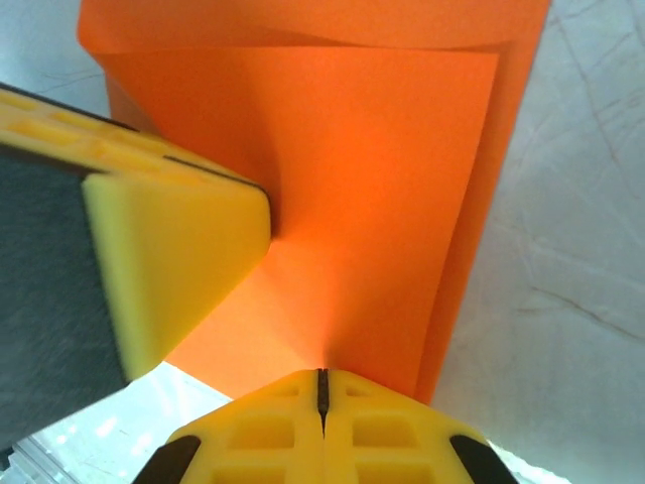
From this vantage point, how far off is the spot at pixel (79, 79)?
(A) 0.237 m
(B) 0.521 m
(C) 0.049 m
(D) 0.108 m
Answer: D
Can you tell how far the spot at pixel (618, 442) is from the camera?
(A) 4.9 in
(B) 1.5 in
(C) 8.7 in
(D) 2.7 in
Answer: D
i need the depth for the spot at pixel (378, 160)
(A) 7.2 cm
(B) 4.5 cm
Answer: A
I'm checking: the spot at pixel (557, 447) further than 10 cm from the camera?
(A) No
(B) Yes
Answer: A
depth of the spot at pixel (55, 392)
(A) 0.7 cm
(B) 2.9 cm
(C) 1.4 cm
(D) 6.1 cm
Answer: D
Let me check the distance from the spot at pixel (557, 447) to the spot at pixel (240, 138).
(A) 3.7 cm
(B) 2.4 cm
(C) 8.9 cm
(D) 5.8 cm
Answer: C
